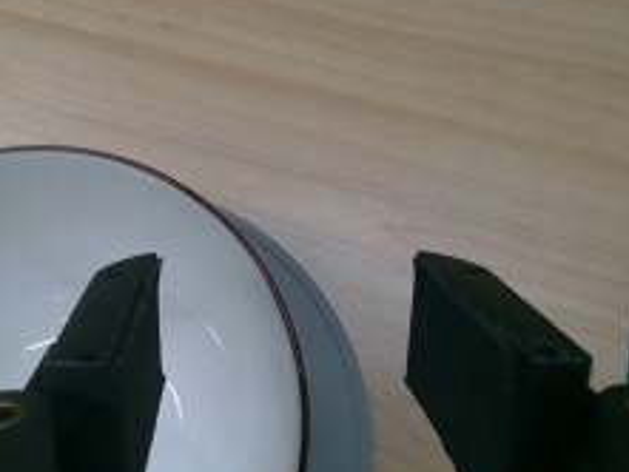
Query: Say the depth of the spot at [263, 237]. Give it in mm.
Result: From where the picture was taken, the spot at [263, 237] is about 203mm away.
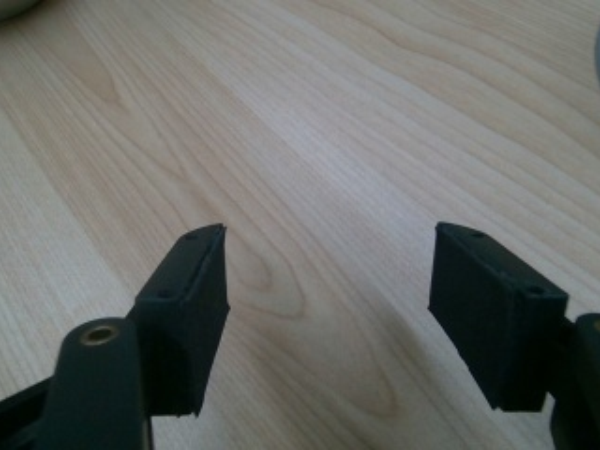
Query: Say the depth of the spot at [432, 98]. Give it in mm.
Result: From where the picture was taken, the spot at [432, 98] is about 162mm away.
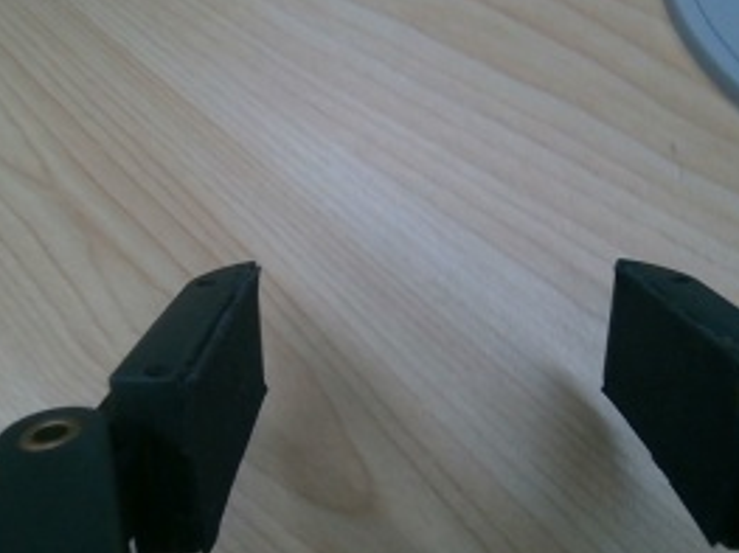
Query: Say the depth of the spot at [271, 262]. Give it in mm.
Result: From where the picture was taken, the spot at [271, 262] is about 131mm away.
